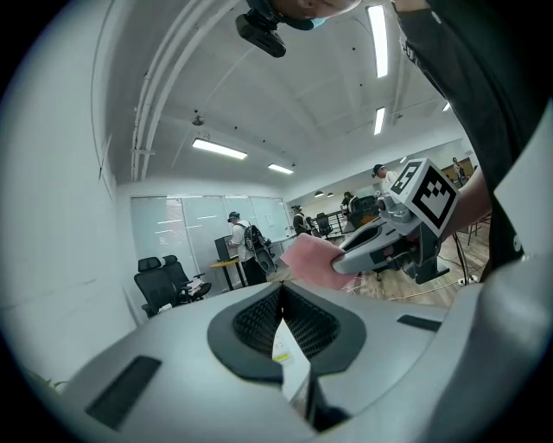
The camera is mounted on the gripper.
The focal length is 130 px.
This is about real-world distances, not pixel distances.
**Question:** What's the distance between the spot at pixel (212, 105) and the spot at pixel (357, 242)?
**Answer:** 10.8ft.

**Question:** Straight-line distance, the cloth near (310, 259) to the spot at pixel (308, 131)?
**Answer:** 14.3ft.

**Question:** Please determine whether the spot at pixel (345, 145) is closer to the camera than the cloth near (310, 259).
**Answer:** No.

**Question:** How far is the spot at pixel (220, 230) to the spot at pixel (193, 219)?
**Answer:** 2.4ft.

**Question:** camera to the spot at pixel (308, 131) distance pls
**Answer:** 11.4ft.

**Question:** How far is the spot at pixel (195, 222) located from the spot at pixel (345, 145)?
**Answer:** 18.2ft.

